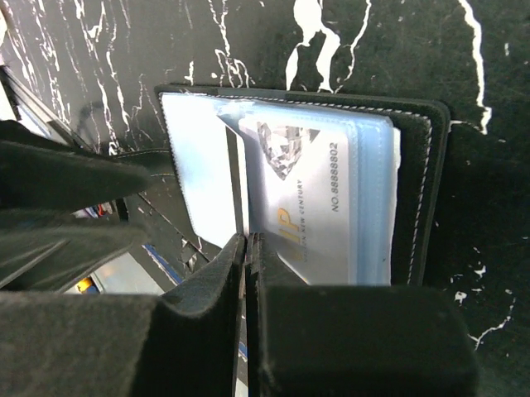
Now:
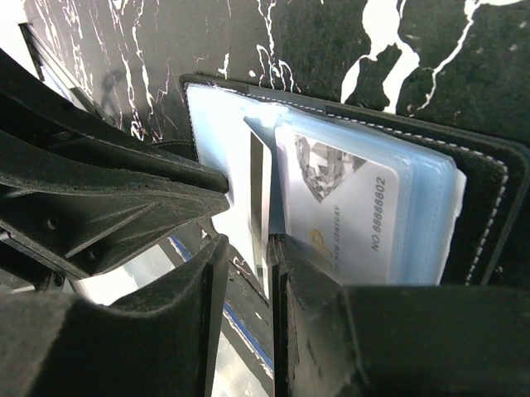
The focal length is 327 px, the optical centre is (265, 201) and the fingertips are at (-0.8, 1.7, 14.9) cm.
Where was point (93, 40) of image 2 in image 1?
[69, 70]
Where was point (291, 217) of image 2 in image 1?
[260, 202]
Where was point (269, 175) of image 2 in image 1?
[244, 165]
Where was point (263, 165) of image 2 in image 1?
[238, 156]
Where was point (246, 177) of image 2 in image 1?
[226, 171]
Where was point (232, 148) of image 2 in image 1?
[208, 147]
